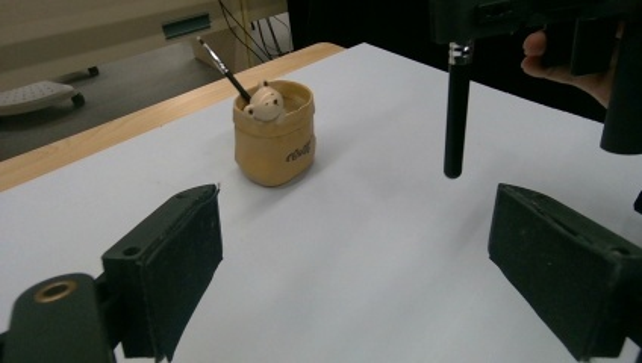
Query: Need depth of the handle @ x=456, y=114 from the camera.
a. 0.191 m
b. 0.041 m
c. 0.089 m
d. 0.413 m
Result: a
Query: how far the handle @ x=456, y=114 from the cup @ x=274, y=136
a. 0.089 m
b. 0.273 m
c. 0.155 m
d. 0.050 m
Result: c
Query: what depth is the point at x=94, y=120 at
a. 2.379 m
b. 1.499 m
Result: b
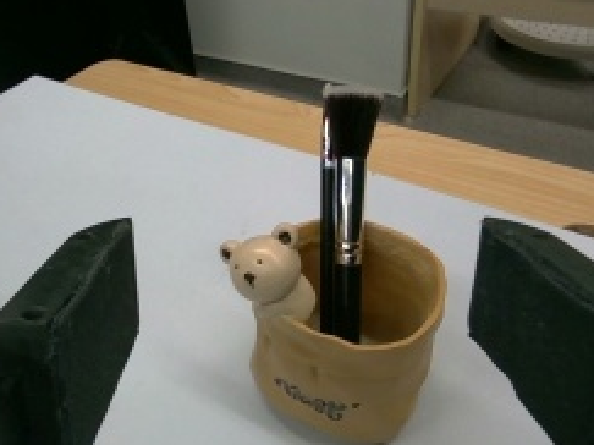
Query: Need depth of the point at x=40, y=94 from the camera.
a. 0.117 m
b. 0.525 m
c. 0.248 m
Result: b
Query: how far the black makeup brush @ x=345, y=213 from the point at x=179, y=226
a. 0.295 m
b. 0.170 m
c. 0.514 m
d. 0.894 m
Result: b
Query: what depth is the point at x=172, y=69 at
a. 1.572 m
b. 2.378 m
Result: a
